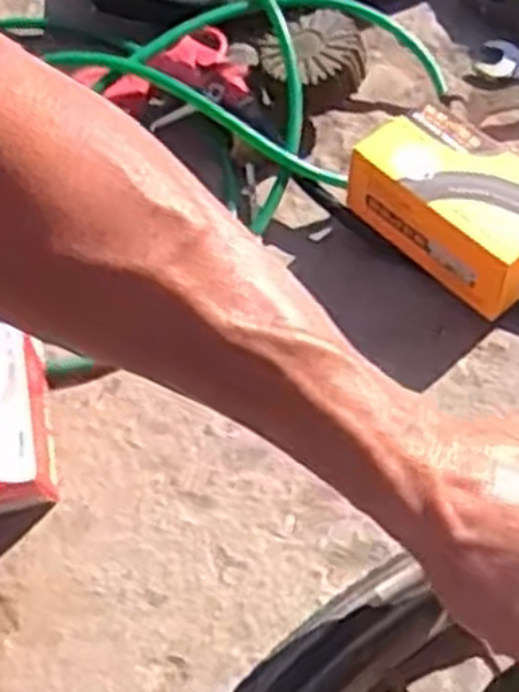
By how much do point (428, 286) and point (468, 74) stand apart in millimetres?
196

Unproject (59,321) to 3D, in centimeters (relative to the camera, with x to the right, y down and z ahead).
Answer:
(-7.3, -1.0, 39.4)

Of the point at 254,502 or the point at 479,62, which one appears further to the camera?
the point at 479,62

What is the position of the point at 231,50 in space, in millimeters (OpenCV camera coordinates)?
(-19, -205, 716)

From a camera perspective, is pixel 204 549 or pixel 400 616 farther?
pixel 204 549

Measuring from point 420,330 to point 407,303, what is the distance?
2.0 centimetres

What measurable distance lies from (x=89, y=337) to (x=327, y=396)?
0.092 meters

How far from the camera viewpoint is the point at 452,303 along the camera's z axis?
60.9 centimetres

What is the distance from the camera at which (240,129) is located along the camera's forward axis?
0.650 m

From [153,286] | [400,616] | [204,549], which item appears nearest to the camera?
[153,286]

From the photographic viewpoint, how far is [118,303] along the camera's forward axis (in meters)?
0.379

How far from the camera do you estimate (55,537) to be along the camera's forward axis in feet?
1.922

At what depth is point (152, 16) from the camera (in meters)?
0.772

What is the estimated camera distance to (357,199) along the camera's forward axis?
0.631m

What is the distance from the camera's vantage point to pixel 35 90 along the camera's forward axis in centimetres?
37.2

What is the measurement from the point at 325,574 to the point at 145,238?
25.4 cm

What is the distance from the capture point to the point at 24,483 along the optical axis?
55.4 cm

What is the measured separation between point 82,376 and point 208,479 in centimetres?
10.4

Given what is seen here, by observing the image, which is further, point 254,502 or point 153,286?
point 254,502

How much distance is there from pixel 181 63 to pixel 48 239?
38.5 centimetres

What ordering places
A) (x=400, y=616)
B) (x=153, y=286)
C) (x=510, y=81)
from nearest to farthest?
1. (x=153, y=286)
2. (x=400, y=616)
3. (x=510, y=81)

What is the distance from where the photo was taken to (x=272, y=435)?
0.399m

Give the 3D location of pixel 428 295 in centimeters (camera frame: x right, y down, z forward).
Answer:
(10.2, -3.0, 61.9)
